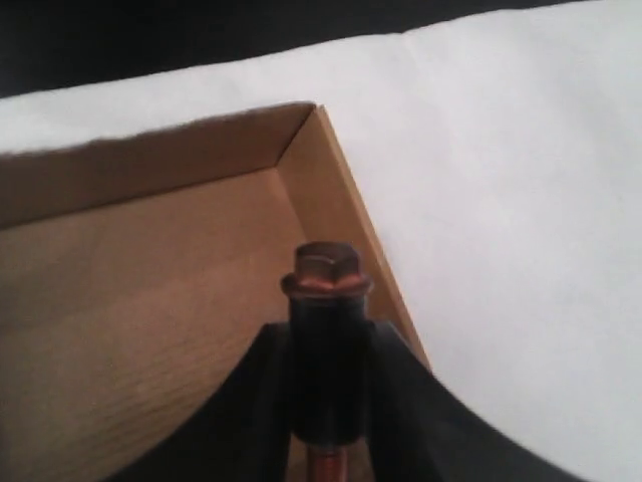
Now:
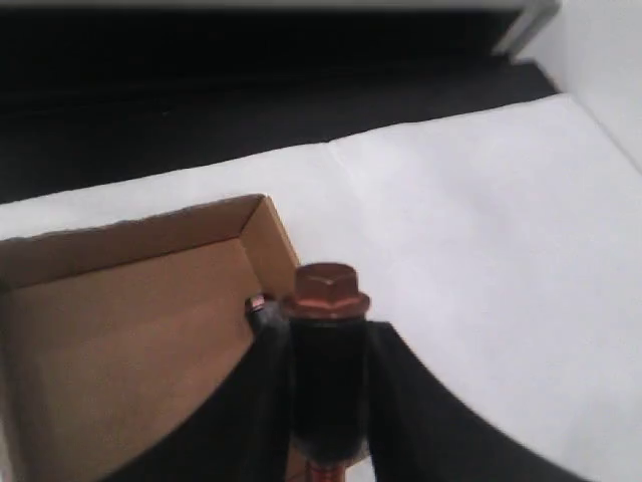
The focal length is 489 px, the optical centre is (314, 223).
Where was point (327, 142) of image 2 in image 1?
[401, 32]
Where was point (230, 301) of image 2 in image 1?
[262, 260]
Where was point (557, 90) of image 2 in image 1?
out of view
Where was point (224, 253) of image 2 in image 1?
[254, 189]
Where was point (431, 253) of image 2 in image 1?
[535, 196]
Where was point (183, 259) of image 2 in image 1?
[195, 196]
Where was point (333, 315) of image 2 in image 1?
moved
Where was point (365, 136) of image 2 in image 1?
[452, 24]
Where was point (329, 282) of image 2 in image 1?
moved
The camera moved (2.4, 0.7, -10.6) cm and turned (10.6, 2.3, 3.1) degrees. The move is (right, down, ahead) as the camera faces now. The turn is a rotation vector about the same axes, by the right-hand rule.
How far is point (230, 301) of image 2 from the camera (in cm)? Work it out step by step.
In image 1: (262, 260)
Lens distortion: small
With the camera's turn undone = (262, 260) rotated by (-10.6, -2.3, -3.1) degrees = (245, 357)
Parallax in y = 357 - 301 = 56 px
Pixels from centre = 357 - 223 = 134 px
Depth = (focal length * move down - pixels from centre * move ahead) / parallax = (489 * 0.7 - 134 * (-10.6)) / 56 = (342.3 - (-1420.4)) / 56 = 1762.7 / 56 = 31.5 cm
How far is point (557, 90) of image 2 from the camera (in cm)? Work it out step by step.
In image 1: out of view, so can't triangulate
Depth by eye ≈ 63.7 cm
